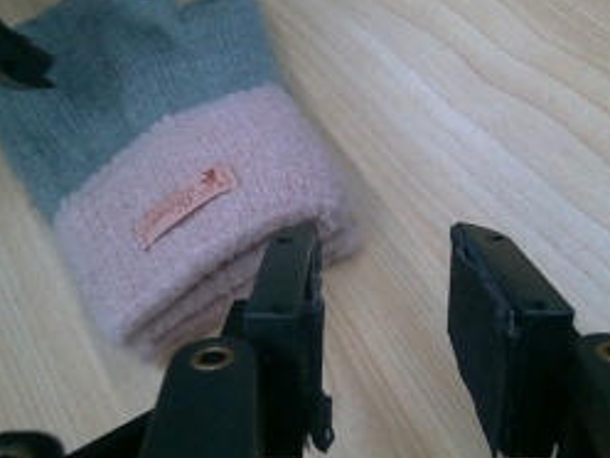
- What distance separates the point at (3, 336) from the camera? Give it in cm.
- 18.3 centimeters
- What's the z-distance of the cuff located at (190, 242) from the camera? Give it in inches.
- 5.6 inches
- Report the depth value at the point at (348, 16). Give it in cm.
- 20.5 centimeters
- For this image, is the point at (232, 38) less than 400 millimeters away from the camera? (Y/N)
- Y
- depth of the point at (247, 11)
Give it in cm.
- 20.6 centimeters
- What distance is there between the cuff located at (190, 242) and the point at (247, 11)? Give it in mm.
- 107 millimeters
